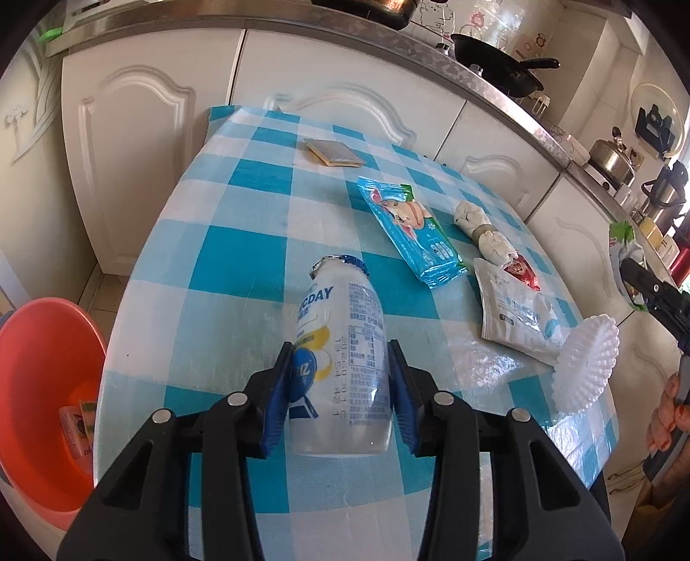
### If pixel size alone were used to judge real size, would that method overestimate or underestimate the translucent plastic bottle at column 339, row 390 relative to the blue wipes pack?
overestimate

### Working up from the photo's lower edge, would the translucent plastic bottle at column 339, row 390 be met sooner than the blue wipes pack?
yes

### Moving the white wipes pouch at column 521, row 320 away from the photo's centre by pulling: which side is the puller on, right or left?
right

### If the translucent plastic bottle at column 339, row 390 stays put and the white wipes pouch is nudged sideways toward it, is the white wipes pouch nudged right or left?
left

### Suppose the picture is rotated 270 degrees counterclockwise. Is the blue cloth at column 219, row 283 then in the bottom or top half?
top

